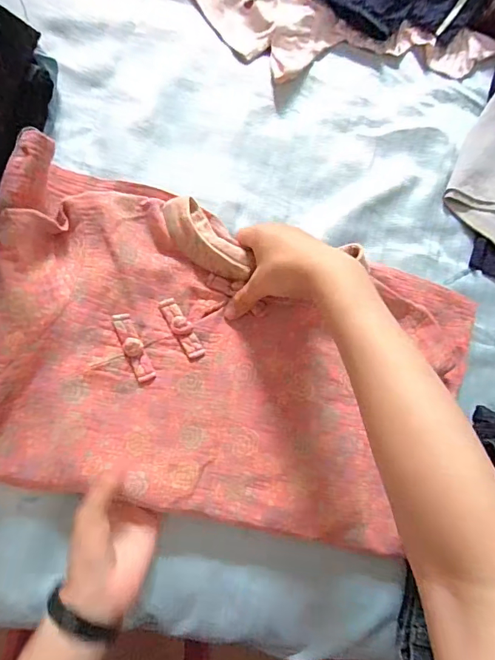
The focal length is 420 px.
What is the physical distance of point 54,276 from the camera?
14.02 inches

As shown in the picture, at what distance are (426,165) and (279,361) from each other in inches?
11.51

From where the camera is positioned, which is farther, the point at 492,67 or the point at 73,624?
the point at 492,67

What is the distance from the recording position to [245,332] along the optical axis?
403 mm

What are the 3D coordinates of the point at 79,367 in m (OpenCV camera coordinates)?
(-0.145, 0.033, 0.347)

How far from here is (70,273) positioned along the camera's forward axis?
369mm

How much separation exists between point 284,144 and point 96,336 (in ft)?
0.941

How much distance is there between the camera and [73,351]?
35.0cm

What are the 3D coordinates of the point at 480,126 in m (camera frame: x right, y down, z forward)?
(0.270, -0.234, 0.520)

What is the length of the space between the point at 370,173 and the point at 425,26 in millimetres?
193

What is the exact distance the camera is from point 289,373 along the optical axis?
1.323 feet

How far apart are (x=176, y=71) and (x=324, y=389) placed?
0.360 meters

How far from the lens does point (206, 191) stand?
1.400 feet

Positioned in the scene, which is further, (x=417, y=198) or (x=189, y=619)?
(x=417, y=198)

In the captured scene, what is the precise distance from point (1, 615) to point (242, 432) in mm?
266

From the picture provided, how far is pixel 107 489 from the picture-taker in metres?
0.309

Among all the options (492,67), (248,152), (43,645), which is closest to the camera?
(43,645)

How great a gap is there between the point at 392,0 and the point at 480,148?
7.57 inches

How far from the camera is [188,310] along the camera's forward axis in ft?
1.293

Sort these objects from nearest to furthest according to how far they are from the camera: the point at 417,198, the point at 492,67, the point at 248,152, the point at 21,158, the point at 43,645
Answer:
the point at 43,645 < the point at 21,158 < the point at 248,152 < the point at 417,198 < the point at 492,67

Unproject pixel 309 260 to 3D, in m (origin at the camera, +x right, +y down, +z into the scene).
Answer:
(0.046, -0.051, 0.324)

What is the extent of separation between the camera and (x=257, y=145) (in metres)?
0.456

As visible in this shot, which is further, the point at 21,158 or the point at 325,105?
the point at 325,105
